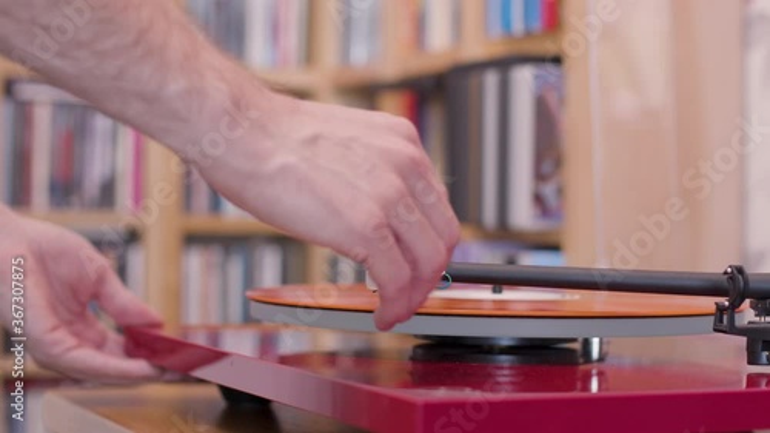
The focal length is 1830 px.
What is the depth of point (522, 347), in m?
1.196
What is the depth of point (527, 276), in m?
1.128
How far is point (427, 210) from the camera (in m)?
1.079
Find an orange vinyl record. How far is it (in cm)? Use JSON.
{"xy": [492, 312], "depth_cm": 113.4}
